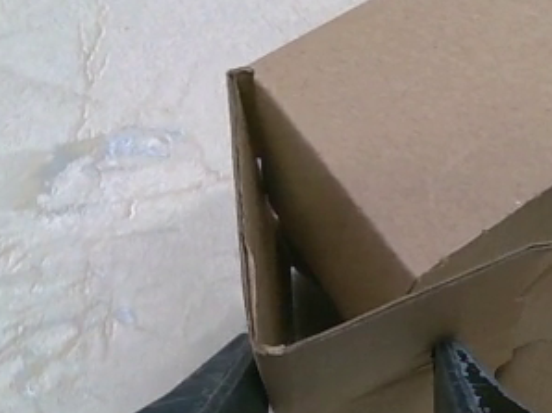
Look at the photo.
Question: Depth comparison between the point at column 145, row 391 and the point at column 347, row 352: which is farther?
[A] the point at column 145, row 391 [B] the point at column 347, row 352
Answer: [A]

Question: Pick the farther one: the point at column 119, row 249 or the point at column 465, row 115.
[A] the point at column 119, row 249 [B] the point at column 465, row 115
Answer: [A]

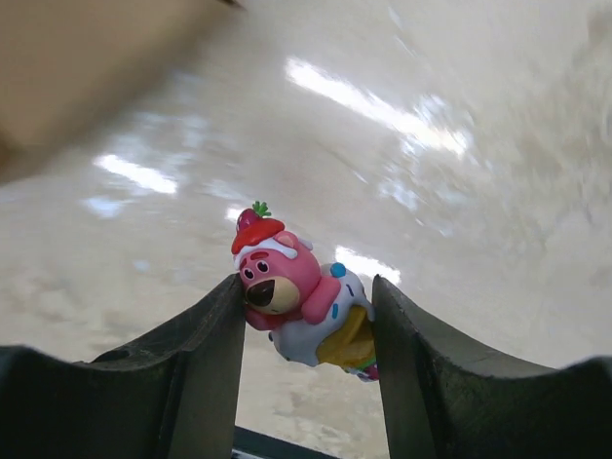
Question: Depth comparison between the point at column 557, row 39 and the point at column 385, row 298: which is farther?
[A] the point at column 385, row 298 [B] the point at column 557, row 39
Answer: [B]

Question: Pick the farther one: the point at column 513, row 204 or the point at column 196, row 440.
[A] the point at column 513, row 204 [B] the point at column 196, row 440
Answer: [A]

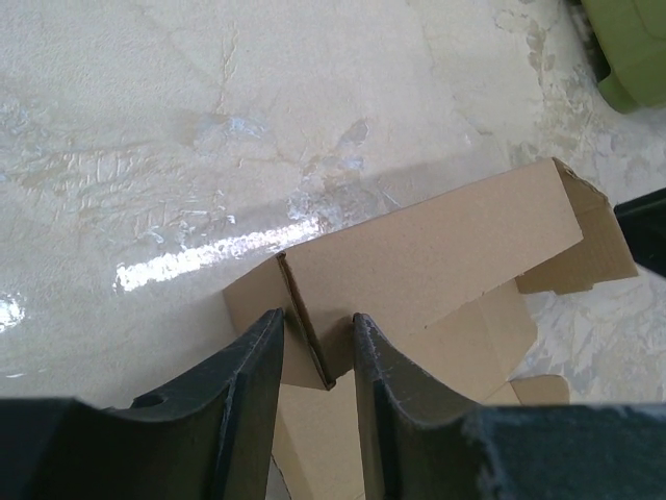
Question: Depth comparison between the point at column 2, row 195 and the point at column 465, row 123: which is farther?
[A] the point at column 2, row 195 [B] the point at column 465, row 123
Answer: [B]

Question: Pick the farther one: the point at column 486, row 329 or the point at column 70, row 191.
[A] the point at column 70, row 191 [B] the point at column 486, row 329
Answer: [B]

